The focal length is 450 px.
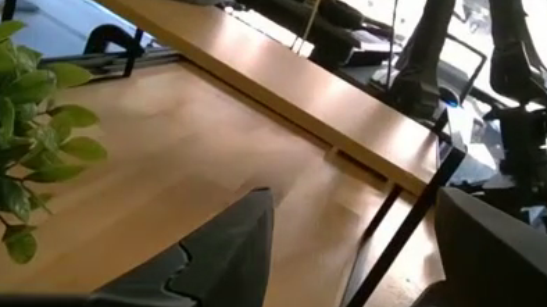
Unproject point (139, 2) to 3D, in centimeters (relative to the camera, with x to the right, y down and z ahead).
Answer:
(-12.3, -14.0, 41.5)

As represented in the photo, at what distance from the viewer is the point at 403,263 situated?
0.521 m

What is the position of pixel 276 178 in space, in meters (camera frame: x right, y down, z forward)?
(0.006, 0.031, 0.572)

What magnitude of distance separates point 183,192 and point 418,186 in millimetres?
226

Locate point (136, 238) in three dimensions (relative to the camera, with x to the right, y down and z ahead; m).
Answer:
(-0.106, 0.065, 0.361)

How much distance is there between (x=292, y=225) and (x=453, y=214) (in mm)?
410

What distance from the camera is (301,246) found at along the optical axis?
1.516ft

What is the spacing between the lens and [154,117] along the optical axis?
1.843 feet

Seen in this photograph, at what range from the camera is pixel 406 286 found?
47.9 centimetres

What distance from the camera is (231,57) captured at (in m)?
0.392

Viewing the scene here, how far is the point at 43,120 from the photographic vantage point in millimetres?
250

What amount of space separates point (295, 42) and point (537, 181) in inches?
26.79

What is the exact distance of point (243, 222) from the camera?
8.3 centimetres

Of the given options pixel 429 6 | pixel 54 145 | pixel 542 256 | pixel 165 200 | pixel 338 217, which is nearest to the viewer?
pixel 542 256

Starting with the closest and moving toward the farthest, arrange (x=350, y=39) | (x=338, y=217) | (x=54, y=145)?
(x=54, y=145) < (x=338, y=217) < (x=350, y=39)

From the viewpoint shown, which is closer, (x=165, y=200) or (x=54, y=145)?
(x=54, y=145)

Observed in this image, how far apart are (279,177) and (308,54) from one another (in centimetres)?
58.2

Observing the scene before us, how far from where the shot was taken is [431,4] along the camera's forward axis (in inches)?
27.12

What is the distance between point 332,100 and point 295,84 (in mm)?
41

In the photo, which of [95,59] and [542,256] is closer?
[542,256]

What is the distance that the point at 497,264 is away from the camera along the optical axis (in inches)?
2.68

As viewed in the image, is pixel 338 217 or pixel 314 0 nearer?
pixel 338 217

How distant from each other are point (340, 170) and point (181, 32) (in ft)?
1.281
